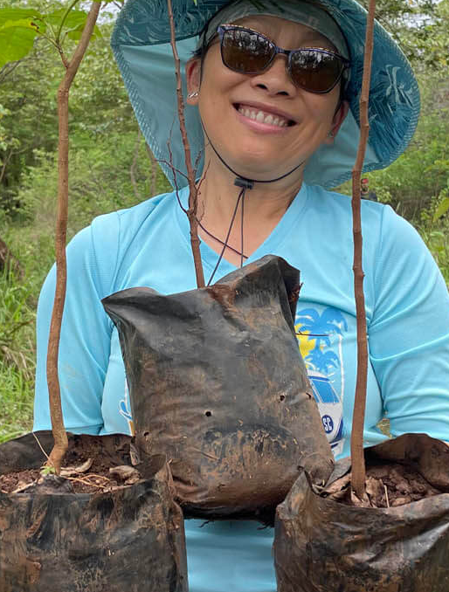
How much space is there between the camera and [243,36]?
134 centimetres

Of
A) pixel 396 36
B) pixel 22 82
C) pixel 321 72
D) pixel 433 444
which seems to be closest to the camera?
pixel 433 444

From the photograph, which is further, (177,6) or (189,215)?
(177,6)

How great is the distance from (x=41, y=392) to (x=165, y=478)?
48 cm

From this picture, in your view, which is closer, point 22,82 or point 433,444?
point 433,444

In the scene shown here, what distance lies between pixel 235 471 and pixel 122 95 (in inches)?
359

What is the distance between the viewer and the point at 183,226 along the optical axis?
1460 millimetres

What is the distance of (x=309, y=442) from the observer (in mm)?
1122

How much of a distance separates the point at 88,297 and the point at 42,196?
36.3ft

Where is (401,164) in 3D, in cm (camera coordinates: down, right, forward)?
(-175, 234, 1231)

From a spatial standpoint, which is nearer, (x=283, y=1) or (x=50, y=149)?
(x=283, y=1)

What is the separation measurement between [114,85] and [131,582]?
362 inches

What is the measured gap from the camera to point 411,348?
1.35 metres

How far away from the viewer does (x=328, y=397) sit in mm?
1361

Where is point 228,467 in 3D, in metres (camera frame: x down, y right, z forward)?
(0.19, 0.00, 1.09)

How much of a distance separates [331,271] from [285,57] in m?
0.33

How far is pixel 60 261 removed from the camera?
3.16ft

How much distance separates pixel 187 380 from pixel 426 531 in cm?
30

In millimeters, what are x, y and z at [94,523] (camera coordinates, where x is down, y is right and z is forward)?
(237, -137, 996)

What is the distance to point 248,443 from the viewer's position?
1090mm

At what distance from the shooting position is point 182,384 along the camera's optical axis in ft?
3.60

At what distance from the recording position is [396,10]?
8.21m

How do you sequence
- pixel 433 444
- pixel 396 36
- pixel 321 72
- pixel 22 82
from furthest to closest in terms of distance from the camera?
pixel 22 82 → pixel 396 36 → pixel 321 72 → pixel 433 444
